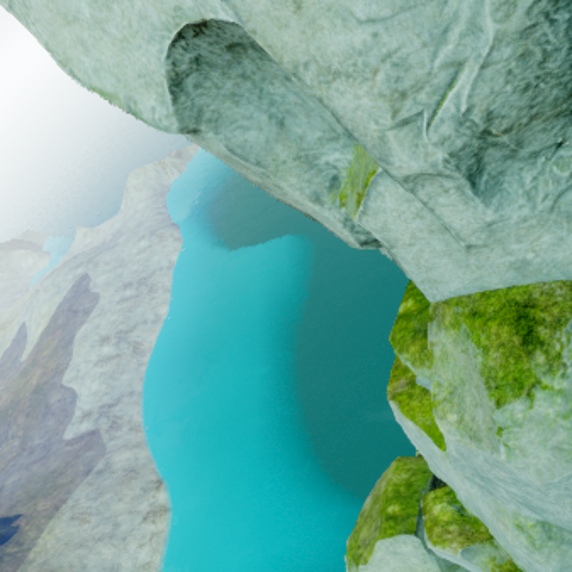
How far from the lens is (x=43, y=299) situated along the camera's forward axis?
59240 millimetres

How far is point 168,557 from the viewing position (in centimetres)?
2782

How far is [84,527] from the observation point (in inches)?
1182

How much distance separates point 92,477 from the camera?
33.8m

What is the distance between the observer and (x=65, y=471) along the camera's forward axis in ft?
115

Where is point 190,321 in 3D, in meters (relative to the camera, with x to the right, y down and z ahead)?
(-7.70, 3.25, 45.83)

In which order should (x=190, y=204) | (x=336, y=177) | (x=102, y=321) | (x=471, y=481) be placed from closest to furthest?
1. (x=336, y=177)
2. (x=471, y=481)
3. (x=102, y=321)
4. (x=190, y=204)

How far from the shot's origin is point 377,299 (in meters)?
45.8

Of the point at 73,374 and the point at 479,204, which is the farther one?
the point at 73,374

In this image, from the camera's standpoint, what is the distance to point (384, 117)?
335 cm

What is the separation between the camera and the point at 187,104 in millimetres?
4355

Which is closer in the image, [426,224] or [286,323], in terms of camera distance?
[426,224]

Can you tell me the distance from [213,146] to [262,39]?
61.7 inches

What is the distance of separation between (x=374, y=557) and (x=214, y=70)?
983cm

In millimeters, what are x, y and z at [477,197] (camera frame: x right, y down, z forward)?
(1366, -600, 3873)

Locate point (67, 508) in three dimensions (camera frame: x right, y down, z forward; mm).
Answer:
(-12803, 13195, 31477)

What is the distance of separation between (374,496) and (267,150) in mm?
9152

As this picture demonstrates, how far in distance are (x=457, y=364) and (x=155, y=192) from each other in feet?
220

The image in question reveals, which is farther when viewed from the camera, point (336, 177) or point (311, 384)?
point (311, 384)

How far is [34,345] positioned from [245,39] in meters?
56.5

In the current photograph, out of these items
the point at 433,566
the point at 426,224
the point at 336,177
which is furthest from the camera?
the point at 433,566

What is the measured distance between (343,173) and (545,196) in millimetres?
1712

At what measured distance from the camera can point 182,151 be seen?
237ft
